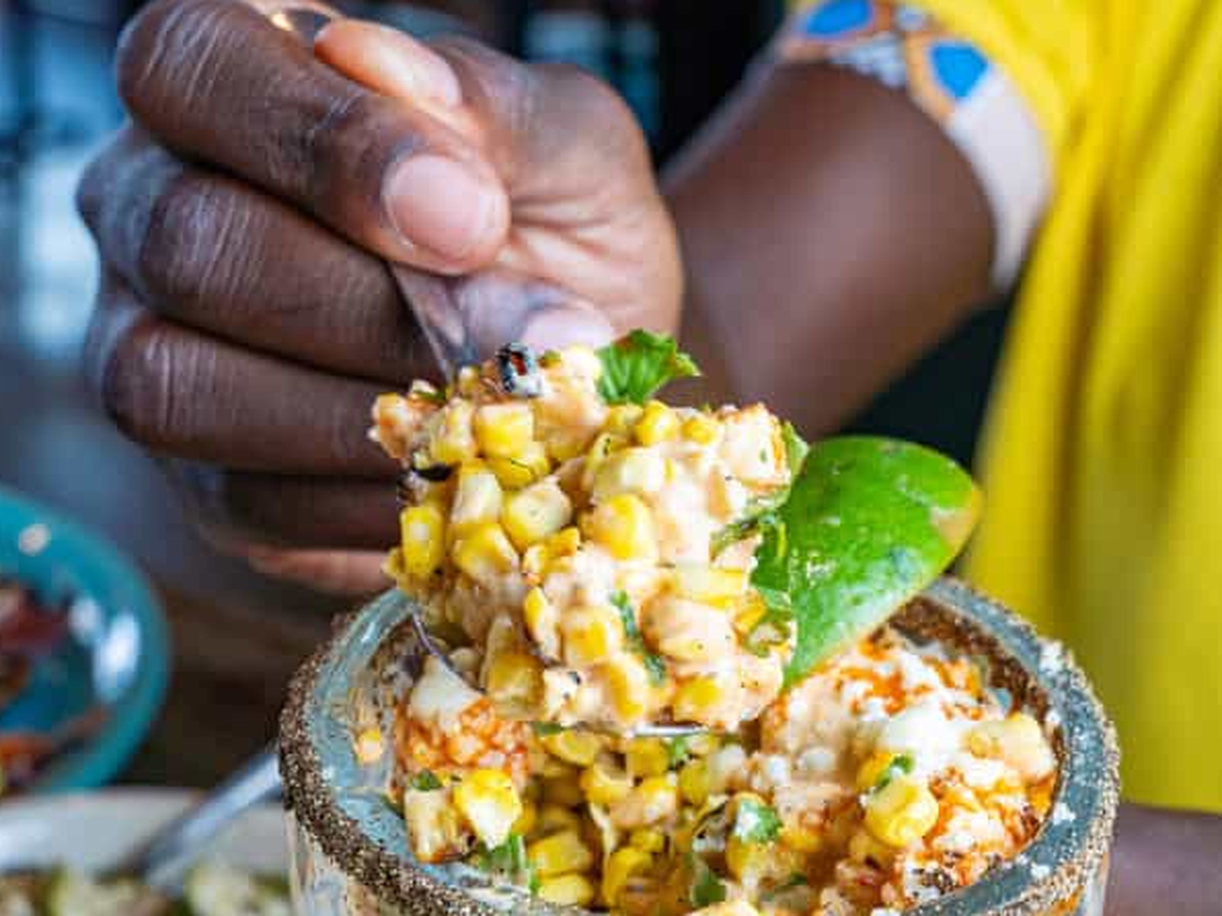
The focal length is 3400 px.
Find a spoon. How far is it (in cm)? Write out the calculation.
Pixel: (200, 822)
Edges: (128, 878), (276, 762)
Size in the image = √((276 - 128)² + (878 - 762)²) = 188 px
Real size ≈ 3.9 cm
Depth = focal length × real size / size in the image = 3400 × 3.9 / 188 = 70.5 cm
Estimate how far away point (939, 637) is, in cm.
49.2
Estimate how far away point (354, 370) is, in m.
0.58
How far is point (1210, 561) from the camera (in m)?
0.85
